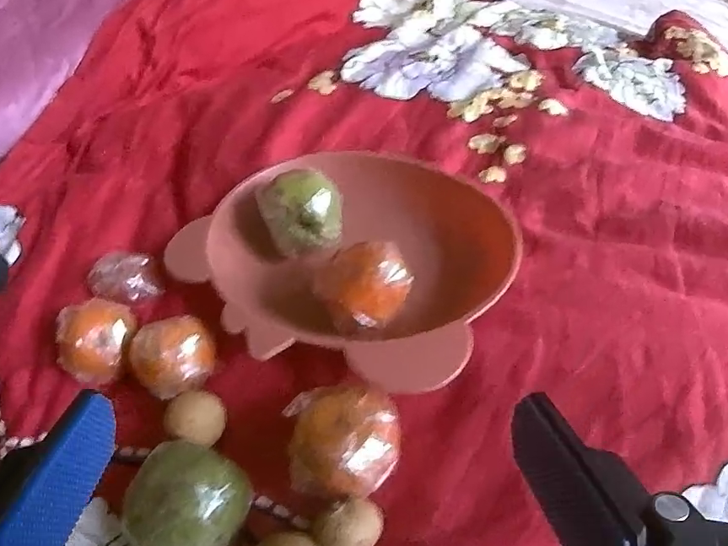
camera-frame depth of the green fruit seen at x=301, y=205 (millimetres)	253
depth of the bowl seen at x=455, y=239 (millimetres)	256
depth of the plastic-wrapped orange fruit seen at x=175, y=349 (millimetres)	208
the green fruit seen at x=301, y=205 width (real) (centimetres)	4.1
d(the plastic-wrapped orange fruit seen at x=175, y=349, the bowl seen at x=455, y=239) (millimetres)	147
